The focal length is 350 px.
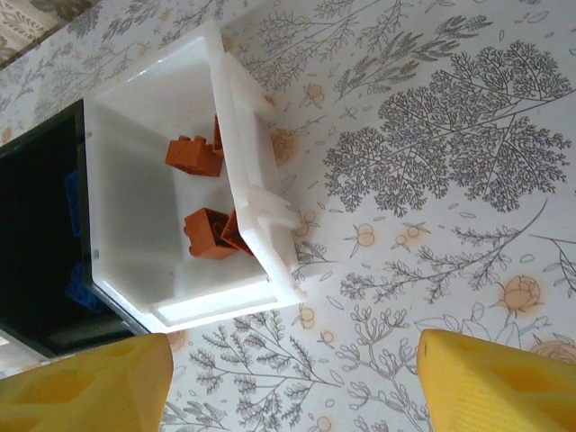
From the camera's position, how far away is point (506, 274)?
0.654 feet

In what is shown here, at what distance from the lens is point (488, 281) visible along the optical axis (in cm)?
20.3

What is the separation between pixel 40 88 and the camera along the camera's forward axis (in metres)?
0.432

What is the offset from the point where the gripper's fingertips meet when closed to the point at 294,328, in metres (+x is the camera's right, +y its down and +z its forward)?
(0.002, 0.043, 0.153)

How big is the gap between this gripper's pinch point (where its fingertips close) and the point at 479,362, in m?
0.044

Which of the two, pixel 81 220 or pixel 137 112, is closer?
pixel 81 220

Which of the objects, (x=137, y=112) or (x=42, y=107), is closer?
(x=137, y=112)

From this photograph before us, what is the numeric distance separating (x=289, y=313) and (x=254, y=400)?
67mm

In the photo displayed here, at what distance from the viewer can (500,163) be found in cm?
21.0

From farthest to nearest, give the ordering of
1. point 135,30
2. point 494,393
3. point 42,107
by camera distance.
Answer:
1. point 42,107
2. point 135,30
3. point 494,393

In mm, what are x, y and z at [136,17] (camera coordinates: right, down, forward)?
(-167, -215, 377)

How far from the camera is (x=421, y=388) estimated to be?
207 millimetres

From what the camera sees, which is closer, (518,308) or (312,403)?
(518,308)

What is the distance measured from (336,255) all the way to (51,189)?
0.280m

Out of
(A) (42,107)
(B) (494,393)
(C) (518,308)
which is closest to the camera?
(B) (494,393)

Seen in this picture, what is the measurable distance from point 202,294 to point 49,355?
0.174 m

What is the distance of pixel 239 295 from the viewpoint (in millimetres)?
221

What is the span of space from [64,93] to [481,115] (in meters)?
0.439

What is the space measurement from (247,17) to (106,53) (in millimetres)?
184

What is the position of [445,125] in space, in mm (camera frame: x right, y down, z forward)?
(101, -59, 227)

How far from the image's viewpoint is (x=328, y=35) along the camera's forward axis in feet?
0.901

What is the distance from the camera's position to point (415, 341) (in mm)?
213

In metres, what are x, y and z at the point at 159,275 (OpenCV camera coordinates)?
(-0.098, 0.045, 0.262)

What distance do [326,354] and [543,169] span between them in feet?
0.569

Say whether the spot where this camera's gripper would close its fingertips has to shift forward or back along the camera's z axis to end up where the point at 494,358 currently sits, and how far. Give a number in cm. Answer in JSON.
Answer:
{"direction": "back", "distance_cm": 2.1}

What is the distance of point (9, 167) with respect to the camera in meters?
0.302

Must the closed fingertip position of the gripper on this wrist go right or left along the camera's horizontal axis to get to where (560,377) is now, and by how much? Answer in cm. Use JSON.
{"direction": "right", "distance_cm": 5.0}
